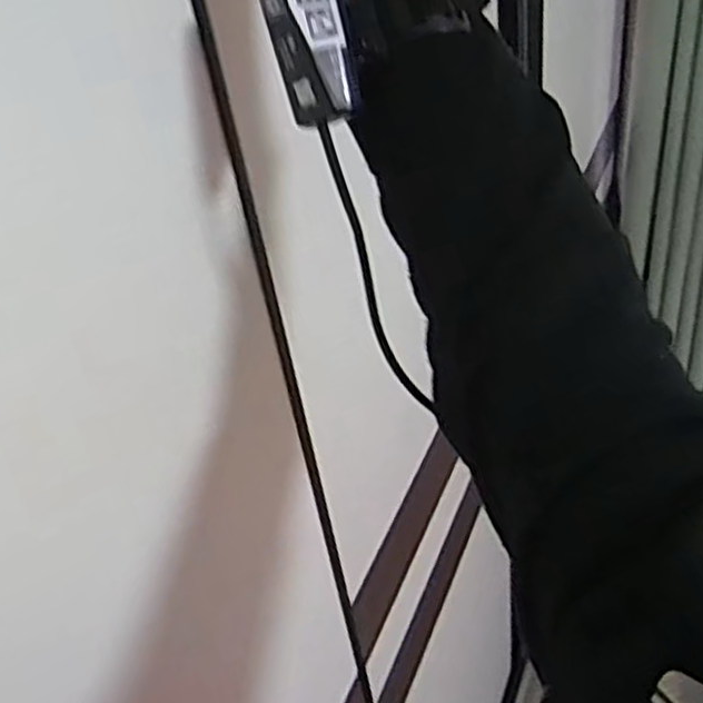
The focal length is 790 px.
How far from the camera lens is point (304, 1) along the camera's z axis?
32.8 cm

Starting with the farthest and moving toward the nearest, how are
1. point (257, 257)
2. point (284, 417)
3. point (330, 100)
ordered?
point (284, 417), point (257, 257), point (330, 100)

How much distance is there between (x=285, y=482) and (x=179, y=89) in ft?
0.936

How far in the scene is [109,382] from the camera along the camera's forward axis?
0.426 m

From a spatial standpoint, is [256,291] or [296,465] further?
[296,465]

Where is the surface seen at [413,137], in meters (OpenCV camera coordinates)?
(0.028, -0.097, 0.347)

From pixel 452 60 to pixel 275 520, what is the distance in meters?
0.345

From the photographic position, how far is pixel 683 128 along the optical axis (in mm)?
1413

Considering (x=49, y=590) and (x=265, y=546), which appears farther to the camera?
(x=265, y=546)

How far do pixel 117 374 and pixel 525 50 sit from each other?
2.386ft

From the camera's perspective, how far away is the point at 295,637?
649 millimetres

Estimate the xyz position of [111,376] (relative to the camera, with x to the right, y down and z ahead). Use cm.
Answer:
(-12.3, 1.2, 42.7)

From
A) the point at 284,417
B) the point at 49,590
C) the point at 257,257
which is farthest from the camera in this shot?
the point at 284,417

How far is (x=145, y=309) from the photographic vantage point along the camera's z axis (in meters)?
0.425

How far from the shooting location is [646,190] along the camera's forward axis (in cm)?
154.1

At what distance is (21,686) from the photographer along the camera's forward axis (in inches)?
16.13

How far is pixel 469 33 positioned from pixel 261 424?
0.272 metres

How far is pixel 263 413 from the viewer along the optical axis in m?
0.501

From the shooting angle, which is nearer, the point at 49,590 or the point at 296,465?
the point at 49,590

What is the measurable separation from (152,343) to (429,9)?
0.727ft

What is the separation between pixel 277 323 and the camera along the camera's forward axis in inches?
19.89

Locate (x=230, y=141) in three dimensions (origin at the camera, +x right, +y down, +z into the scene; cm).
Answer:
(-6.4, -11.2, 41.9)

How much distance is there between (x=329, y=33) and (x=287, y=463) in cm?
31.1
